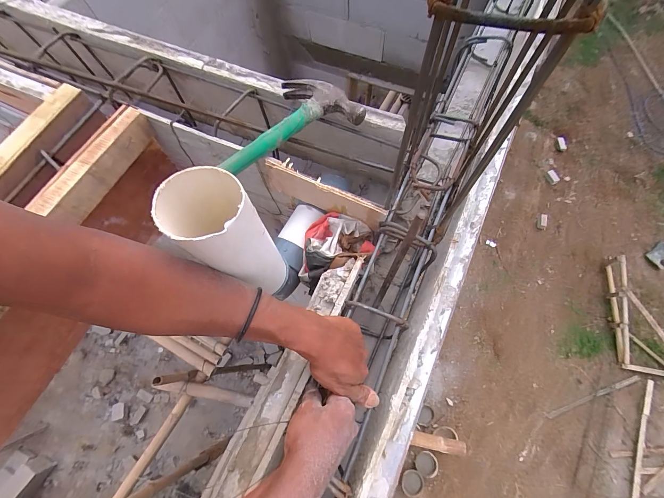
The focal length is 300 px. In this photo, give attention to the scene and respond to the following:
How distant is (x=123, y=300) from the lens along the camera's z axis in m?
0.246

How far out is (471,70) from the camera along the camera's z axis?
0.802 m

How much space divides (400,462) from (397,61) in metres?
2.179

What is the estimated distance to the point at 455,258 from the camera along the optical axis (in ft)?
1.468

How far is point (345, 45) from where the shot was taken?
2.012m

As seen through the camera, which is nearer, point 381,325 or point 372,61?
point 381,325

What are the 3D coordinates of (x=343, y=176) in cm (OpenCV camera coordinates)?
(2.7, -16.9, 70.4)

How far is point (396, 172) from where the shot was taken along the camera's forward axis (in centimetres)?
38.4

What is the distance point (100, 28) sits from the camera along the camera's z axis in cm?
62.6

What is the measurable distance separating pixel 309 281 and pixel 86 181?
39.0 centimetres

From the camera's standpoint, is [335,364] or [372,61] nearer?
[335,364]

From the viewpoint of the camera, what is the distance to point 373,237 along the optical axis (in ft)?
1.612

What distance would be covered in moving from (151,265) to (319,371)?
0.668ft

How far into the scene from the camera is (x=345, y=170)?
687mm

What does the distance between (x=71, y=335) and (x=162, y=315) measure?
520mm

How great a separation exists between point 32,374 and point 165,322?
20.27 inches

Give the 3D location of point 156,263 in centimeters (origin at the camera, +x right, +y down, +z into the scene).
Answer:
(-15.2, 1.3, 25.9)

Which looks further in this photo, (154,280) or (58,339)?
(58,339)

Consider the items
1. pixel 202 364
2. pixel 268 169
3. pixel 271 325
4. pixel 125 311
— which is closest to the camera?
pixel 125 311

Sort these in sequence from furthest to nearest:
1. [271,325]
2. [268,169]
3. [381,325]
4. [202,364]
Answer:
[202,364]
[381,325]
[268,169]
[271,325]

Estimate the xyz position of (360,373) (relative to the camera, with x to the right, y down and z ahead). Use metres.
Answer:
(0.035, 0.149, 0.360)

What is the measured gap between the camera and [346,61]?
7.023 feet

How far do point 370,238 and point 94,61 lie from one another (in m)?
0.784
